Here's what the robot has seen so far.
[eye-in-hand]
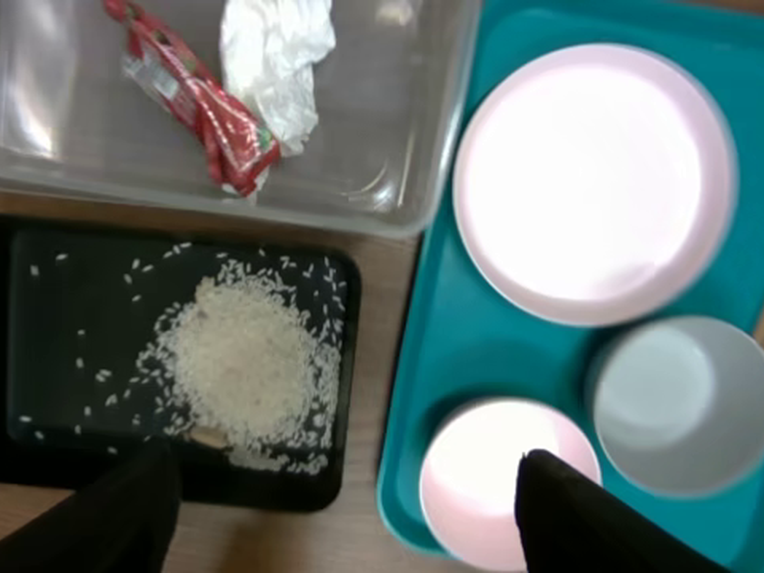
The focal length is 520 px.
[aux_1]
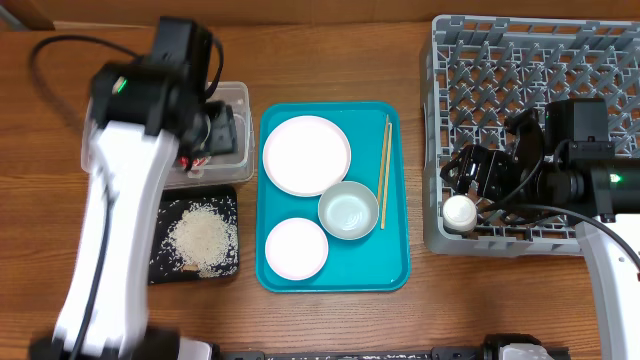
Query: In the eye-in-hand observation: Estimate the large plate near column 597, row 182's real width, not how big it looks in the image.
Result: 7.3 inches
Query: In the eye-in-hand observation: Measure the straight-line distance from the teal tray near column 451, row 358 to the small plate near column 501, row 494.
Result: 4.3 inches
